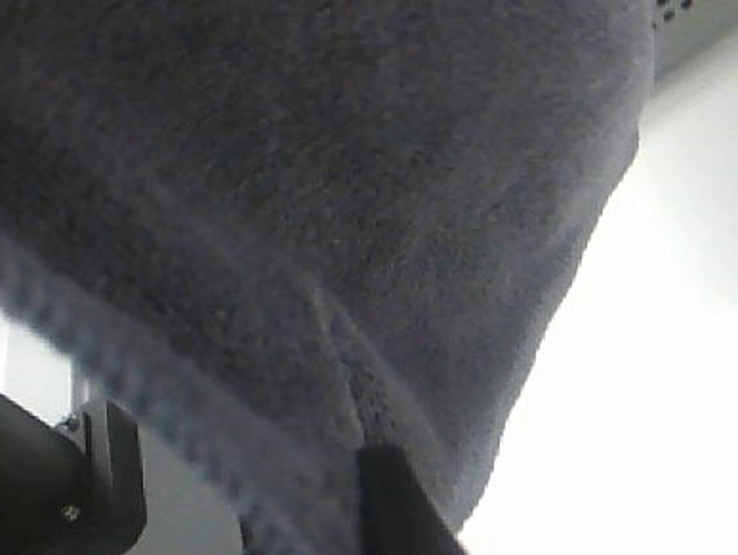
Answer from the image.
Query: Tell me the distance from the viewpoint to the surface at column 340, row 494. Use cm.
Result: Approx. 10.1 cm
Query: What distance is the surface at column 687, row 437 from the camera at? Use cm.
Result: Approx. 35.3 cm
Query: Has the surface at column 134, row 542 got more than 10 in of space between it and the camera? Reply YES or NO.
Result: YES
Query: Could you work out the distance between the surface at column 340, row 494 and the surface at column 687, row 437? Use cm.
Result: Approx. 28.0 cm
